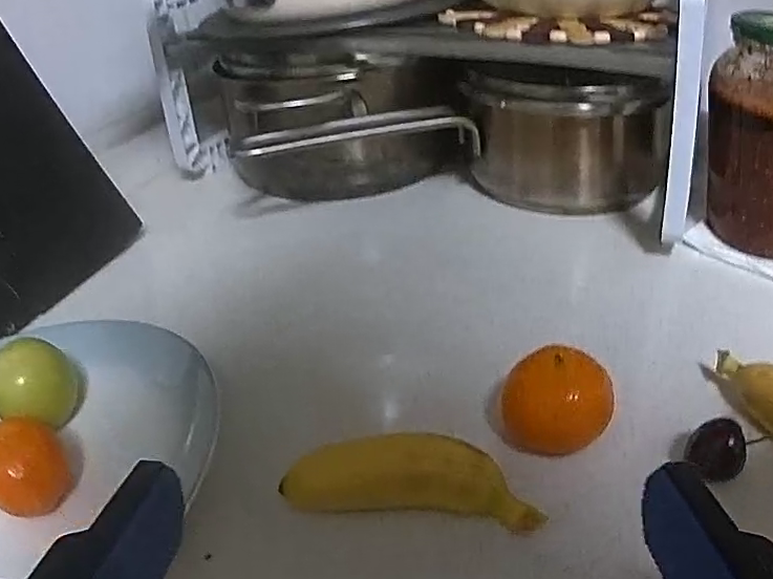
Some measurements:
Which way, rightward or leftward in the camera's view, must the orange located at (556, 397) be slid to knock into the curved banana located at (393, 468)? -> leftward
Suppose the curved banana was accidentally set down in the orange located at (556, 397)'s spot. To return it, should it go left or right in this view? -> left
